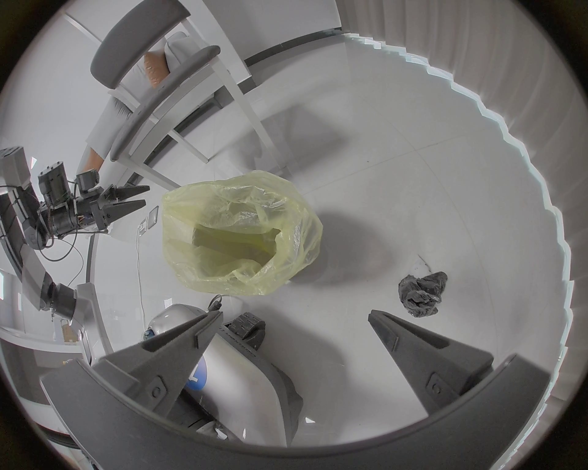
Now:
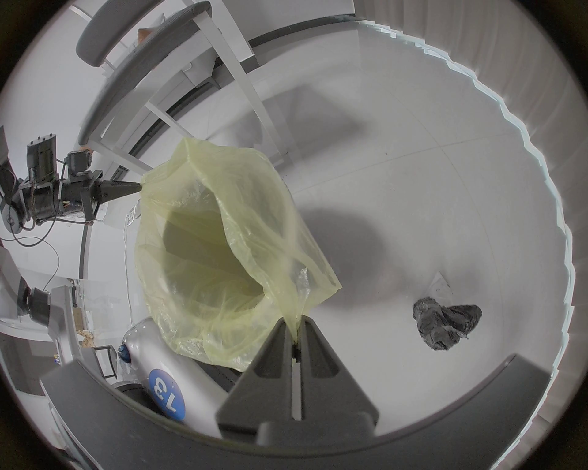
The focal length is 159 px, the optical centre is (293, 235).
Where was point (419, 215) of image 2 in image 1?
[397, 210]
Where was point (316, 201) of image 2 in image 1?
[312, 205]
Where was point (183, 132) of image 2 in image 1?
[190, 148]
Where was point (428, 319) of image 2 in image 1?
[406, 290]
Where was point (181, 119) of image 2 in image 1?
[188, 136]
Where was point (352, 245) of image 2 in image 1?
[342, 238]
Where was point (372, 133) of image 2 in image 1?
[356, 145]
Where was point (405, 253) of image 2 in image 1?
[387, 241]
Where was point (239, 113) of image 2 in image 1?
[241, 132]
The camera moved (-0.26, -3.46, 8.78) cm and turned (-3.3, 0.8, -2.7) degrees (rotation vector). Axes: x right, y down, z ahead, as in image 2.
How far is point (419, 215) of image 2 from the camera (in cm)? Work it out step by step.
Same point in image 1: (397, 210)
Lens distortion: too large to triangulate
Depth: about 31.4 cm
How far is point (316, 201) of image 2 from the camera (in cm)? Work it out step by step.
Same point in image 1: (312, 205)
Lens distortion: small
Corrected for the turn = (312, 205) rotated by (3.3, -0.8, 2.7) degrees = (312, 196)
Shift in y = 196 - 201 = -5 px, too small to triangulate
Depth: about 39.9 cm
